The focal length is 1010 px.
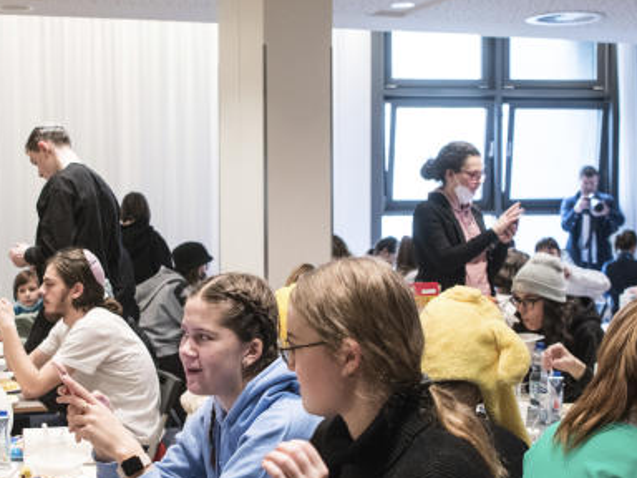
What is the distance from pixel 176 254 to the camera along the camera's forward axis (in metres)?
6.31

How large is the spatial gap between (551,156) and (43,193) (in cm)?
654

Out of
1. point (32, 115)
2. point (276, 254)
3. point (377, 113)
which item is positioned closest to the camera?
point (276, 254)

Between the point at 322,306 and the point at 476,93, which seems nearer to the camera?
the point at 322,306

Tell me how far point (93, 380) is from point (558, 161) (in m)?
7.74

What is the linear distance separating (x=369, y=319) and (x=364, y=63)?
26.5 ft

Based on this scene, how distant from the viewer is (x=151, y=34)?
8.69 m

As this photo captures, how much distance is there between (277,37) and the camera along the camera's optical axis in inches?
189

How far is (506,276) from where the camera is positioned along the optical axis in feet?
20.7

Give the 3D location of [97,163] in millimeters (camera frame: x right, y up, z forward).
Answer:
(-1909, 647, 8588)

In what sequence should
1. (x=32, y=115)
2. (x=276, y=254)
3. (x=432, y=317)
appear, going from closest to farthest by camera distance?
(x=432, y=317)
(x=276, y=254)
(x=32, y=115)

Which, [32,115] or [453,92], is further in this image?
[453,92]

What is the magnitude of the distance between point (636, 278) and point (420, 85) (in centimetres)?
287

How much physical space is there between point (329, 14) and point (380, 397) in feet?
11.1

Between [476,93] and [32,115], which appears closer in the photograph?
[32,115]

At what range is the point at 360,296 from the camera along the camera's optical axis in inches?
69.7

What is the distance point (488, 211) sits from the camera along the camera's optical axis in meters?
10.5

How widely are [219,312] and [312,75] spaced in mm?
2593

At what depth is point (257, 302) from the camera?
2510 millimetres

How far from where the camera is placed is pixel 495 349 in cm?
265

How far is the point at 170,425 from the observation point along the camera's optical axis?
497cm

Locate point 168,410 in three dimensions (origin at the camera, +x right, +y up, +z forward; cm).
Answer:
(-67, -76, 441)

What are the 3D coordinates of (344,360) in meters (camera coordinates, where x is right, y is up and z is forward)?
(0.04, -0.22, 1.77)
